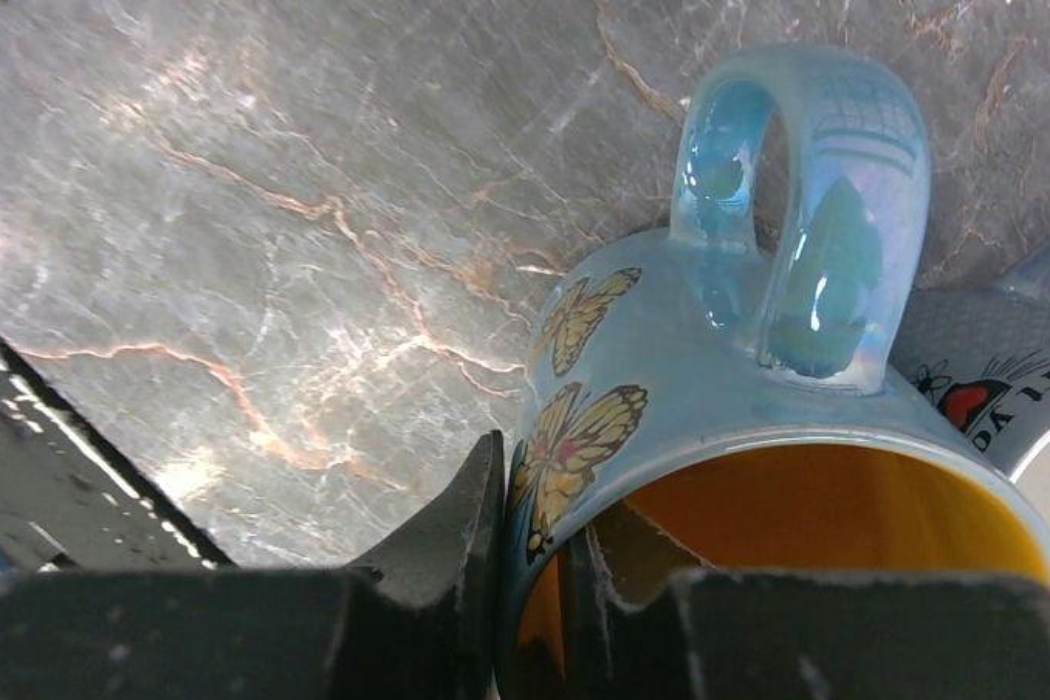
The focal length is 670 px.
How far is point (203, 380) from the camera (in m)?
0.214
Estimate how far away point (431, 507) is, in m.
0.100
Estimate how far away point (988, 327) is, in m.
0.167
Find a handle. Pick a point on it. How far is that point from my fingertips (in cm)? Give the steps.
Where the fingertips would meet: at (533, 449), depth ≈ 15.0 cm
Handle: at (829, 316), depth ≈ 8.8 cm
Forward = object depth - fingertip depth = 8.8 - 15.0 = -6.2 cm
Right of the fingertips ≈ 4.0 cm
Down from the fingertips ≈ -2.4 cm
Straight-line distance = √(forward² + right² + down²) = √((-6.2)² + 4.0² + (-2.4)²) = 7.8 cm
